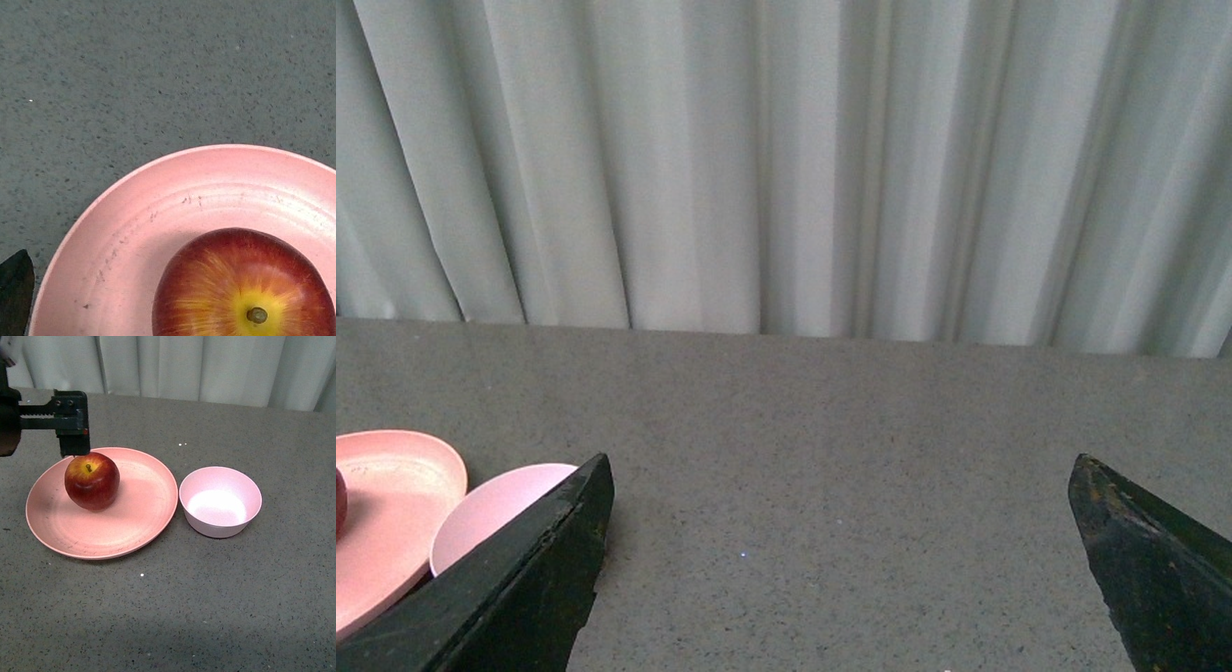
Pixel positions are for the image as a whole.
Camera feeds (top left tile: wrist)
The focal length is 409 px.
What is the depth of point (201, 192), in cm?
24.4
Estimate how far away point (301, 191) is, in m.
0.25
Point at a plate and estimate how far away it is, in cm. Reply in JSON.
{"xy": [120, 280], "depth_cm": 22.1}
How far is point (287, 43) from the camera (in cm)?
33.4
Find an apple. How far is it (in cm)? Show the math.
Location: (244, 322)
Opposite edges: (152, 324), (335, 324)
Size in pixels = 335 − 152 = 183 px
Actual size ≈ 7.3 cm
Depth = focal length × actual size / size in pixels = 409 × 7.3 / 183 = 16.3 cm
